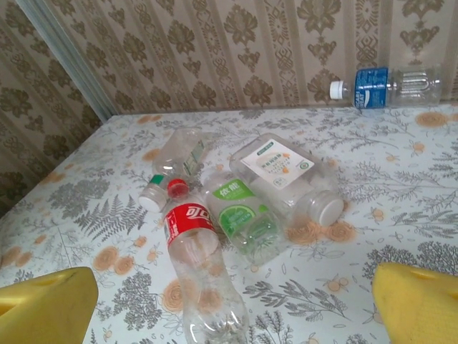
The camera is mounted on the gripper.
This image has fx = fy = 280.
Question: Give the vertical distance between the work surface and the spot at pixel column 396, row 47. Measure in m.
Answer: approximately 0.082 m

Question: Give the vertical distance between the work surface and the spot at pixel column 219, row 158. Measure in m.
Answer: approximately 0.000 m

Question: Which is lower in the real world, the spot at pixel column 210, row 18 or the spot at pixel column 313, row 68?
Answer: the spot at pixel column 313, row 68

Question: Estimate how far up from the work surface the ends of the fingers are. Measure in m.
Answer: approximately 0.215 m

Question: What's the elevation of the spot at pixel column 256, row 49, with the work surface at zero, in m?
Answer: approximately 0.111 m

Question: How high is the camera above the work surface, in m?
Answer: approximately 0.300 m

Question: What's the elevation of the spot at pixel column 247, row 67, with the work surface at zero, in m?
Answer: approximately 0.078 m

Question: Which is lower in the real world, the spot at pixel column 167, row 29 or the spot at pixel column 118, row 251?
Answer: the spot at pixel column 118, row 251

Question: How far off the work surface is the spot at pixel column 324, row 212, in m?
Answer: approximately 0.039 m

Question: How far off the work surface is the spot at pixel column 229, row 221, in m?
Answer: approximately 0.056 m

